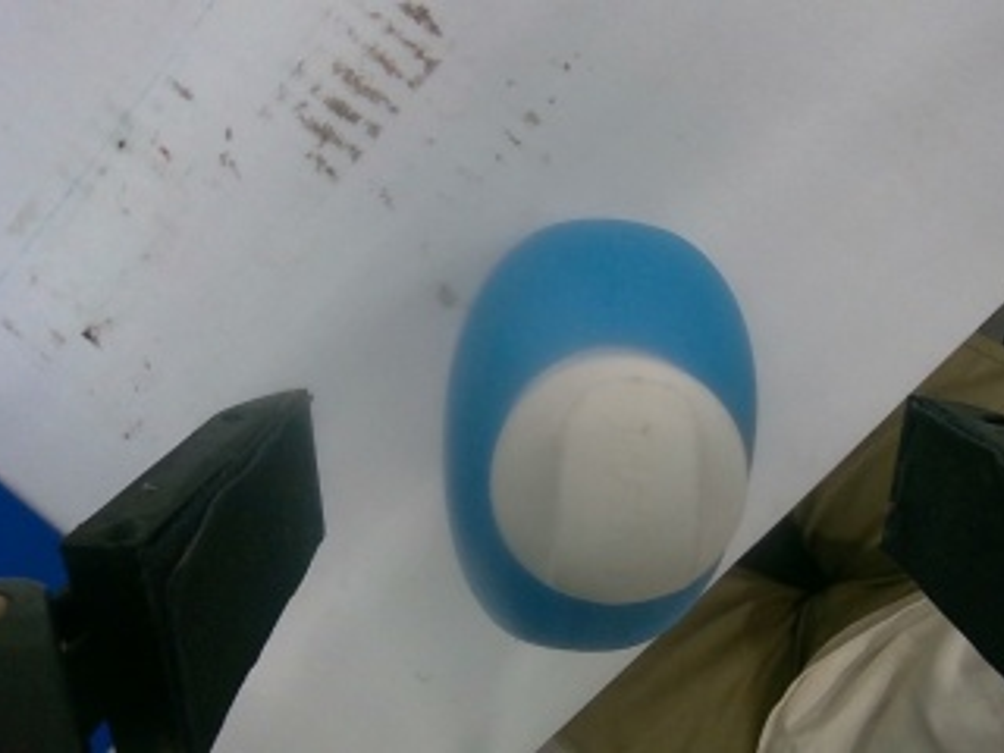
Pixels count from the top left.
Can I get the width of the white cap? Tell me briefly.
It measures about 0.032m.
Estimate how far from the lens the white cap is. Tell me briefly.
Roughly 0.077m from the viewpoint.
